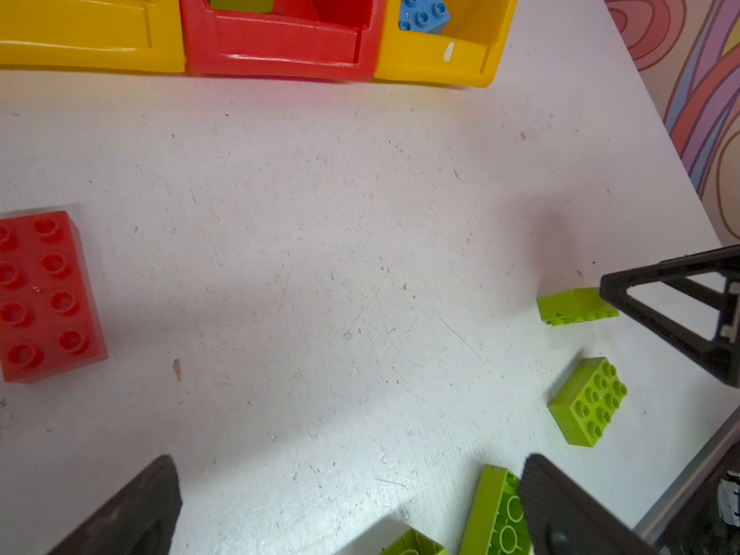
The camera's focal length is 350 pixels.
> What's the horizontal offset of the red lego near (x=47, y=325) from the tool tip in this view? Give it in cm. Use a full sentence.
The TCP must translate sideways to align with the red lego near (x=47, y=325), by 12.5 cm to the left.
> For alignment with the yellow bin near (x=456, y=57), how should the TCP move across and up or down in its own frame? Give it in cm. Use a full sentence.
The sideways and vertical offset from the gripper's axis to the yellow bin near (x=456, y=57) is 8.7 cm to the right and 10.7 cm up.
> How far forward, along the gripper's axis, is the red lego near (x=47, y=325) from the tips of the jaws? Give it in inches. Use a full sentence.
Along the tool axis, the red lego near (x=47, y=325) sits beyond the tool tip by 2.5 in.
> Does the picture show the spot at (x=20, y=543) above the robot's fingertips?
No.
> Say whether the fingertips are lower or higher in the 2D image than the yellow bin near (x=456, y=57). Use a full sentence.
The fingertips are lower in the 2D image.
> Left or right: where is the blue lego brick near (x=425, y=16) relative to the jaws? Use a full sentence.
Compared with the jaws, the blue lego brick near (x=425, y=16) is off to the right.
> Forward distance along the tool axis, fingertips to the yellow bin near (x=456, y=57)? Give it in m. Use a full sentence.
The forward distance from the fingertips along the gripper's pointing direction to the yellow bin near (x=456, y=57) is 0.254 m.
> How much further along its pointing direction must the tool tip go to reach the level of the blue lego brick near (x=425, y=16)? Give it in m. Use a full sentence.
Ignoring sideways offset, the blue lego brick near (x=425, y=16) is ahead of the fingertips along the gripper's pointing direction by 0.262 m.
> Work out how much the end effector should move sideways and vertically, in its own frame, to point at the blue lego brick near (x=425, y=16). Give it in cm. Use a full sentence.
The in-plane displacement from the gripper axis to the blue lego brick near (x=425, y=16) amounts to 6.2 cm to the right and 13.3 cm up.
